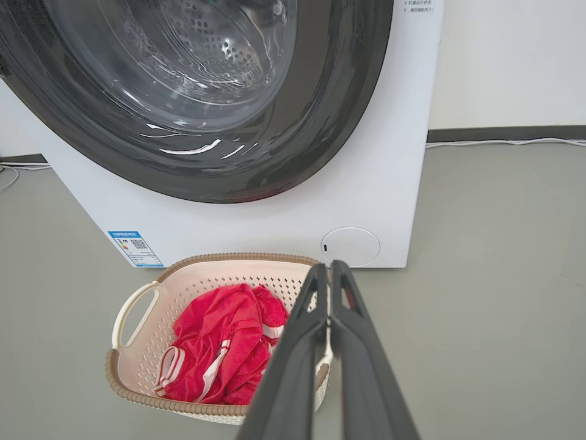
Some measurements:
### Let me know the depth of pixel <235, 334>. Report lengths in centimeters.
47.4

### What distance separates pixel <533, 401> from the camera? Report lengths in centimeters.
37.5

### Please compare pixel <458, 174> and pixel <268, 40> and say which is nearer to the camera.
pixel <268, 40>

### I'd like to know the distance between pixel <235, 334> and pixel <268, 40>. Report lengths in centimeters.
42.0

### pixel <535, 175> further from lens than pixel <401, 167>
Yes.

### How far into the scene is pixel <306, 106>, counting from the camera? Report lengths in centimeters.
39.0

